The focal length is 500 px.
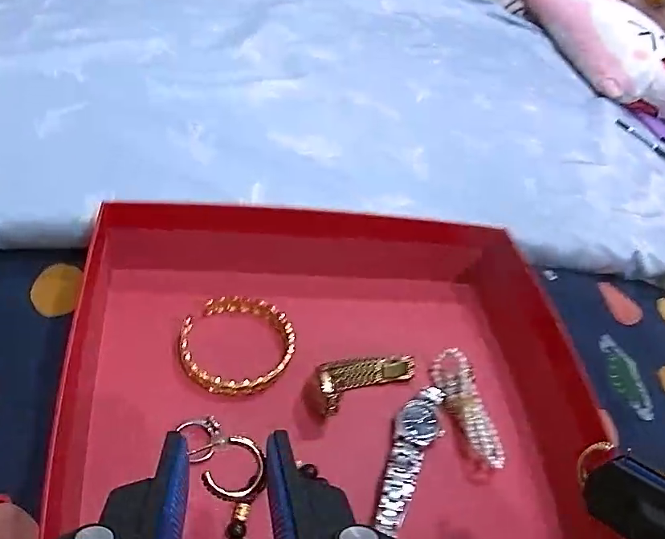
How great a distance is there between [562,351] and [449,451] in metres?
0.080

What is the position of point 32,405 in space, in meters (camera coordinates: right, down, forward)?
(-0.137, 0.062, 0.192)

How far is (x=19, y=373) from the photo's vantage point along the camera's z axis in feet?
0.661

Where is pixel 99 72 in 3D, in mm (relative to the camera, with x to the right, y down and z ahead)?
(-183, -169, 354)

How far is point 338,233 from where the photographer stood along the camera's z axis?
276 mm

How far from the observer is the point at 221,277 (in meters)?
0.273

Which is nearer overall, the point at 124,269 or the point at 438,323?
the point at 124,269

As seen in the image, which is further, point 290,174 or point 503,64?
point 503,64

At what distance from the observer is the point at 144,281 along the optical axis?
0.257 m

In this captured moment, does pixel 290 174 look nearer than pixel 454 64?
Yes

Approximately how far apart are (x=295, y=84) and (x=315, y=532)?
1.263 feet

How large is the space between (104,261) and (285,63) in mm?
288

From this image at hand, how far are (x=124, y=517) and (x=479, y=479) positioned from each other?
19.4 centimetres

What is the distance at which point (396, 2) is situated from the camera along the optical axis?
2.478ft

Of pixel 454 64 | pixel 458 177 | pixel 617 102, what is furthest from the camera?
pixel 617 102

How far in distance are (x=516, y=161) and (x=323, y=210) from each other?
0.792ft

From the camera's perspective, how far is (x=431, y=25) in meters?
0.726

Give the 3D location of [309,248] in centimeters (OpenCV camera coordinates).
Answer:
(-1.3, -1.2, 27.8)

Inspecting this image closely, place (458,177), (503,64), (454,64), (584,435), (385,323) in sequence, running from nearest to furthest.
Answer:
1. (584,435)
2. (385,323)
3. (458,177)
4. (454,64)
5. (503,64)

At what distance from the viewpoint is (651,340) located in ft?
1.147

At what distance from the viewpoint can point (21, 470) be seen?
169 millimetres

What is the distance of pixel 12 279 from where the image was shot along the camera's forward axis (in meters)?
0.237

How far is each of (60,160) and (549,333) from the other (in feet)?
0.992
